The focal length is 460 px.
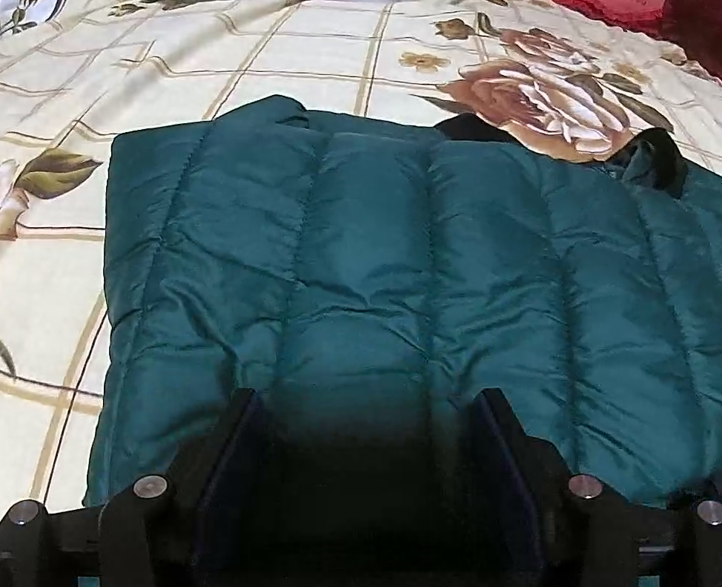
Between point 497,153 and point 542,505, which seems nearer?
point 542,505

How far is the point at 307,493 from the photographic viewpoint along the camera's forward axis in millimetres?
115

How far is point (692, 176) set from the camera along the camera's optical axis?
246mm

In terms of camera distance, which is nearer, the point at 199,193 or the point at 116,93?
the point at 199,193

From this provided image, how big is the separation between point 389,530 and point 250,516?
3.8 centimetres

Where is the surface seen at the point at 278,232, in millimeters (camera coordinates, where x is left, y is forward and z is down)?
(29, 158, -21)

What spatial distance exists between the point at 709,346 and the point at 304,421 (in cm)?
15.3

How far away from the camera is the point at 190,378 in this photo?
13.0 cm

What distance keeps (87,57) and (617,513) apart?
1.797 feet

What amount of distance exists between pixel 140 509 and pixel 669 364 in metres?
0.164

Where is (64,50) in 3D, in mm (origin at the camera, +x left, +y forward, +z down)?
(345, 388, -276)

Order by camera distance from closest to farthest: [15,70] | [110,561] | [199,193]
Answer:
[110,561]
[199,193]
[15,70]

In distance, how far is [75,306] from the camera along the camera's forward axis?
199mm

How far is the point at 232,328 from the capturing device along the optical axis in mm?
139

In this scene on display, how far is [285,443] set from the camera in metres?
0.123

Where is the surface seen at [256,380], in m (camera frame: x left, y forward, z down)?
(0.031, 0.133, 0.026)

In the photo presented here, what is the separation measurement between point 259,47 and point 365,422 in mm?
381

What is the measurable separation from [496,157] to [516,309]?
78 millimetres

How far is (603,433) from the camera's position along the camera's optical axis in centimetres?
12.4

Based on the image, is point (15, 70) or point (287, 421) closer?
point (287, 421)

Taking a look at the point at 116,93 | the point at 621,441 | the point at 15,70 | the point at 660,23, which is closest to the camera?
the point at 621,441

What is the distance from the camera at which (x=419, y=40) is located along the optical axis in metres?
0.405

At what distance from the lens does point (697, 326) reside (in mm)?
145
